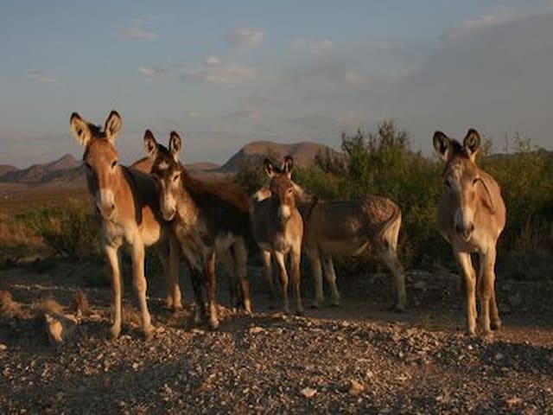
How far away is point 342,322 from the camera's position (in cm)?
967

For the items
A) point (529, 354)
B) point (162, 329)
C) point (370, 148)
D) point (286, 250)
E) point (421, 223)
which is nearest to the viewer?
point (529, 354)

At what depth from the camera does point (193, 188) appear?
10602mm

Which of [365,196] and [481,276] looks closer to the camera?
[481,276]

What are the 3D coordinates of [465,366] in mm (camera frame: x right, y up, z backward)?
(2169, -1821, -7848)

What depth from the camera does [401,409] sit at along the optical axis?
6.50 meters

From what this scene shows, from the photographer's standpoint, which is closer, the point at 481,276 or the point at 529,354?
the point at 529,354

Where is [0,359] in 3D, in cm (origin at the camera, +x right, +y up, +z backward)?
(-370, -203, -916)

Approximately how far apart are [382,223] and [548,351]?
4.96 m

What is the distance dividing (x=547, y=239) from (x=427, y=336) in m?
7.14

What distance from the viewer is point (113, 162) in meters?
9.08

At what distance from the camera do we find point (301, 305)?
42.5 ft

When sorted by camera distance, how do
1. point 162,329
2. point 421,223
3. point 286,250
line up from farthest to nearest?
point 421,223, point 286,250, point 162,329

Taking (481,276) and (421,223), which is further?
(421,223)

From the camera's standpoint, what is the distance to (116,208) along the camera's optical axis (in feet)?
30.0

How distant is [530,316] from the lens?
39.1 feet

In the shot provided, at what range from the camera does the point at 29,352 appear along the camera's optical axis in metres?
9.34

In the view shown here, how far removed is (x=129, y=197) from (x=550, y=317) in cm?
744

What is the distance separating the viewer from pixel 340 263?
14.7 meters

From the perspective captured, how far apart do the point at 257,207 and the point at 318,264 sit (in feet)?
5.35

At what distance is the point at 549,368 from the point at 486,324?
6.74 ft

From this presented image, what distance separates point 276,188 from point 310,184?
675cm

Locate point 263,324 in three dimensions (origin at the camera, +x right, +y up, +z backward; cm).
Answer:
(-19, -173, -1010)
